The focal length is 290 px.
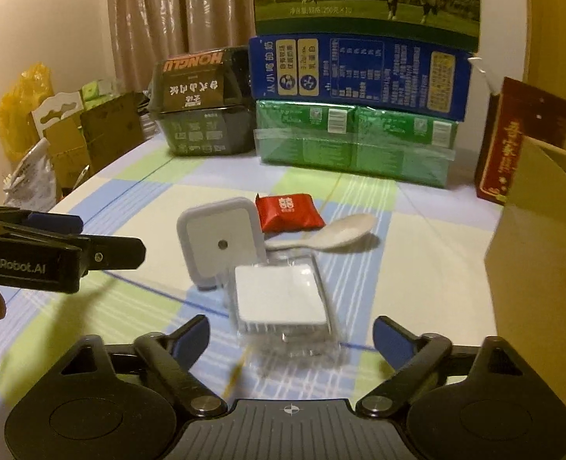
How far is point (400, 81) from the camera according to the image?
0.295 meters

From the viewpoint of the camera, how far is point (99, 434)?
38 mm

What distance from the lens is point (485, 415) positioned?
4.1cm

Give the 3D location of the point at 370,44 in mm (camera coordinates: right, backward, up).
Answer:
(100, -282, 221)

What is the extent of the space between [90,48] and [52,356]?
1.945 metres

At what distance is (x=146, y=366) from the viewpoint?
0.238ft

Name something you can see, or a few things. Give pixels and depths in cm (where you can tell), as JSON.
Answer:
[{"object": "desk", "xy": [428, 276], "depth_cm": 22.7}, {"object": "brown carton", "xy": [545, 230]}, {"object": "clear pack", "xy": [280, 304]}, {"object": "red packet", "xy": [288, 212], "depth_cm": 28.2}, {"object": "white spoon", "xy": [327, 237], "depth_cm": 26.6}]

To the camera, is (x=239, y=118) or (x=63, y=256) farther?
(x=239, y=118)

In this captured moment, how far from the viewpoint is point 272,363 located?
178 mm

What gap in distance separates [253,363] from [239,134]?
0.354 meters

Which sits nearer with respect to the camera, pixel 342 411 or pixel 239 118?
pixel 342 411

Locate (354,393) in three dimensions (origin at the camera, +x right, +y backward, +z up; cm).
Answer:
(4.4, -15.5, -10.0)

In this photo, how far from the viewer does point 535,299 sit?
124mm

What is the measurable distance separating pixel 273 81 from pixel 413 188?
231 mm

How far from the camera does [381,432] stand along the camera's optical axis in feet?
0.147

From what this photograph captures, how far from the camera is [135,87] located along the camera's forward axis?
151.9 cm

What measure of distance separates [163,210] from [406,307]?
29.1 centimetres

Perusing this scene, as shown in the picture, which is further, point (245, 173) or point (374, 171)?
point (245, 173)
